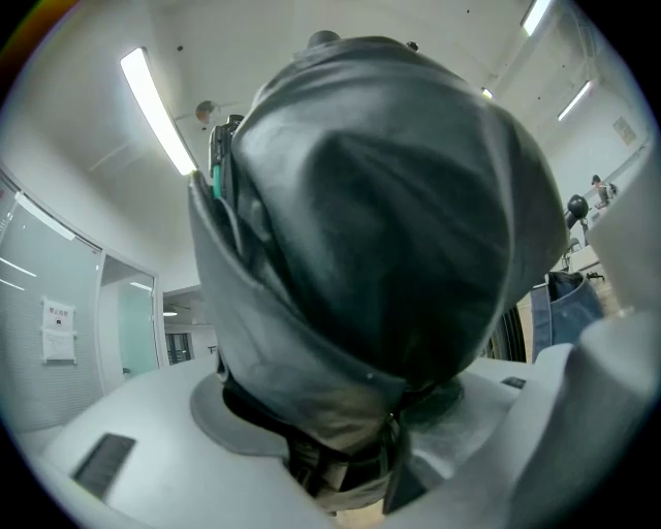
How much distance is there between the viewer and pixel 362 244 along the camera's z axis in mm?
70

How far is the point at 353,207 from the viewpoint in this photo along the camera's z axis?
0.070 meters

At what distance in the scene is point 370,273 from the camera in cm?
7.1

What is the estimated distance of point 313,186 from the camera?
0.069 meters

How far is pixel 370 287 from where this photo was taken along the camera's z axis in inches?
2.82

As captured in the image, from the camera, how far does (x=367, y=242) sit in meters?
0.070

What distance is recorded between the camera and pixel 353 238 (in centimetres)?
7.0

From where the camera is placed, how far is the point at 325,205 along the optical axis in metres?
0.070

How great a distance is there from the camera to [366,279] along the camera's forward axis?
72mm
